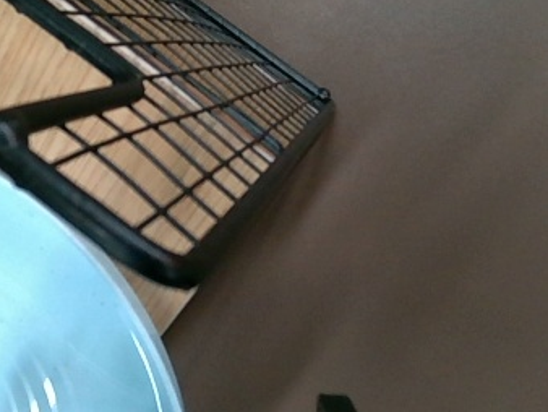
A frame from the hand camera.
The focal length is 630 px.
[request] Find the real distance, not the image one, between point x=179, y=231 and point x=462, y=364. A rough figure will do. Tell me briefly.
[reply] Straight line: 280 millimeters.
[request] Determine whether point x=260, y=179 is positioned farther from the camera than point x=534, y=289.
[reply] nope
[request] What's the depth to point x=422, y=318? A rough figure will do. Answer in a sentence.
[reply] It's about 335 millimeters away.
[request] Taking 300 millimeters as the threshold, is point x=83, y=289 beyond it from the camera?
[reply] nope
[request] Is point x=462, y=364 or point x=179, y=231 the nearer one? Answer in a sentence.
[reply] It looks like point x=179, y=231 is nearer.
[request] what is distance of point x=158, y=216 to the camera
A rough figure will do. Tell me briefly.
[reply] Close to 89 millimeters.
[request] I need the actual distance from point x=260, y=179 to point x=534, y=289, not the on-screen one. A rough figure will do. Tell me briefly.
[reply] Approximately 240 millimeters.
